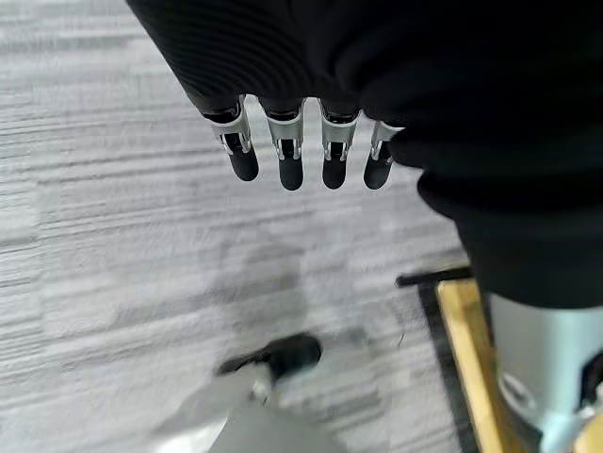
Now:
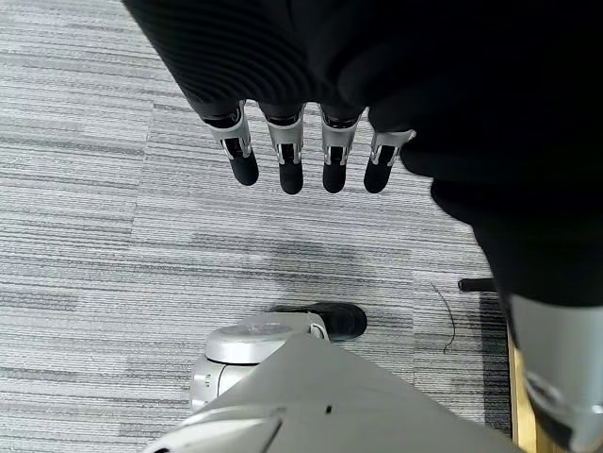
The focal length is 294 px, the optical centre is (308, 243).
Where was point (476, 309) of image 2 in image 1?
[416, 300]
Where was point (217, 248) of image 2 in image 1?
[147, 319]
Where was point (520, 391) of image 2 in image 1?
[468, 370]
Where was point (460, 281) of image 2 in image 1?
[396, 279]
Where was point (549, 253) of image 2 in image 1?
on the gripper
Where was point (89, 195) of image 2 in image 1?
out of view
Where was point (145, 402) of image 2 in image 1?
out of view
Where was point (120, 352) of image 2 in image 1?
out of view
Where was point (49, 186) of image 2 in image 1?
out of view
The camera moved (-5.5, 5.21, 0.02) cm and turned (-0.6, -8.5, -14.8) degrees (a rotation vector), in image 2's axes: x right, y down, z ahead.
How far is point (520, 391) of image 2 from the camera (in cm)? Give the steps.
Same point in image 1: (468, 370)
Lens distortion: small
Without the rotation = (468, 370) rotated by (0.6, 8.5, 14.8) degrees = (486, 423)
Shift in x = 486 - 520 = -34 px
Pixels from centre = 486 - 308 = 178 px
Depth = (focal length × move right - pixels from centre × move ahead) / shift = (294 × (-5.5) - 178 × 0.02) / (-34) = (-1617 - 3.56) / (-34) = -1620.56 / (-34) = 47.7 cm
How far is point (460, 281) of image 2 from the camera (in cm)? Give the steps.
Same point in image 1: (396, 279)
Lens distortion: small
Without the rotation = (396, 279) rotated by (0.6, 8.5, 14.8) degrees = (433, 306)
Shift in x = 433 - 460 = -27 px
Pixels from centre = 433 - 308 = 125 px
Depth = (focal length × move right - pixels from centre × move ahead) / shift = (294 × (-5.5) - 125 × 0.02) / (-27) = (-1617 - 2.5) / (-27) = -1619.5 / (-27) = 60.0 cm
